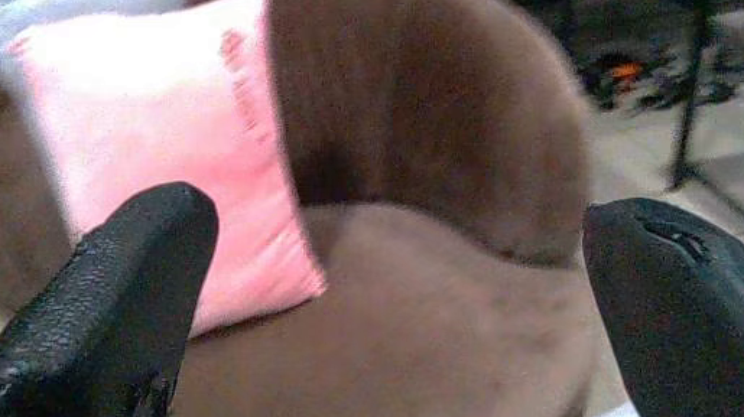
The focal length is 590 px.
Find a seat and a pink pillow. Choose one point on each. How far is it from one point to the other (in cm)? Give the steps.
Seat: pixel (373, 400), depth ≈ 60.6 cm
Pink pillow: pixel (139, 103), depth ≈ 62.0 cm
Offset in the image plane ≈ 39.6 cm
Depth offset = 62.0 − 60.6 = 1.4 cm
Distance = √(offset in the image plane² + depth offset²) = √(39.6² + 1.4²) = 39.6 cm
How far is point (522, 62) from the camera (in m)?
0.761
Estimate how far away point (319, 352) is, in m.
0.658
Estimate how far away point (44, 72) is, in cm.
61.4
